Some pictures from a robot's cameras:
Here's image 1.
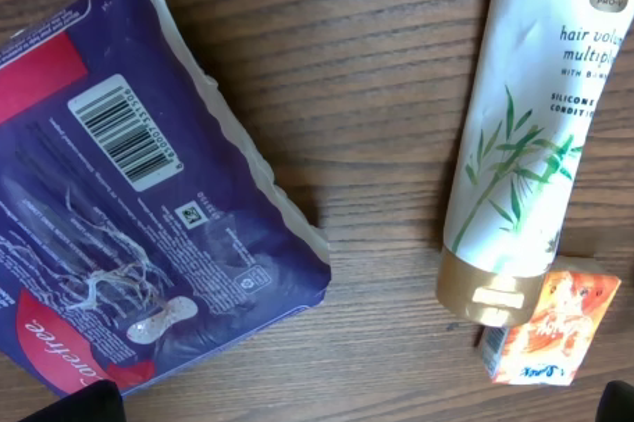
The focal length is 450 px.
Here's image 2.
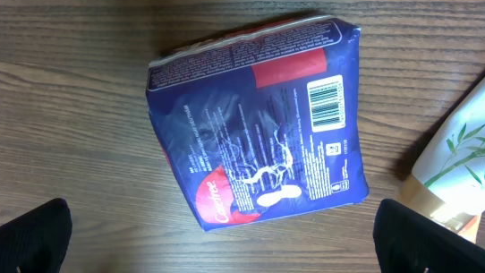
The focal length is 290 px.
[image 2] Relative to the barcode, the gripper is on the left.
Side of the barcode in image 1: left.
